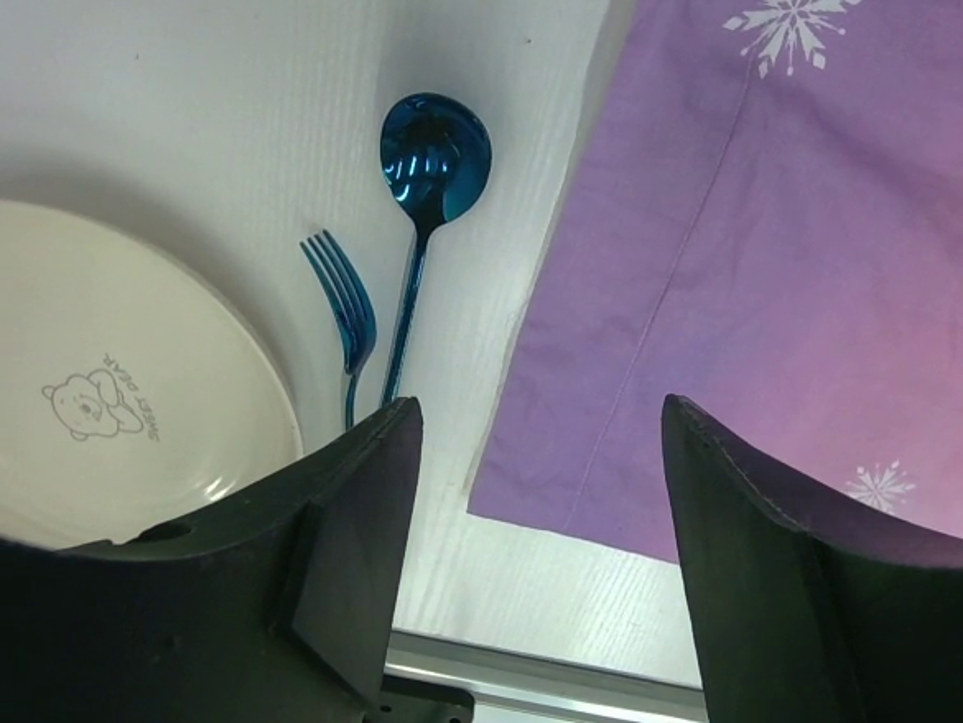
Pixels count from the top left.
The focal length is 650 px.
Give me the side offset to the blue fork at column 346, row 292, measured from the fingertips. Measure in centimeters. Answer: 7.8 left
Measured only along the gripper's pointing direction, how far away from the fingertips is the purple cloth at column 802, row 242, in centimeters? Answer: 10.3
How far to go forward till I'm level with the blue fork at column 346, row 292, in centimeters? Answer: 9.7
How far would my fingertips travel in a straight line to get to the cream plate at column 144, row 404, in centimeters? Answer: 22.2
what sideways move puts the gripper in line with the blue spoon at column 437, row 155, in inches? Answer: 1.4 left
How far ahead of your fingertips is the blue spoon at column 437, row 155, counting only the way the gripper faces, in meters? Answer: 0.102
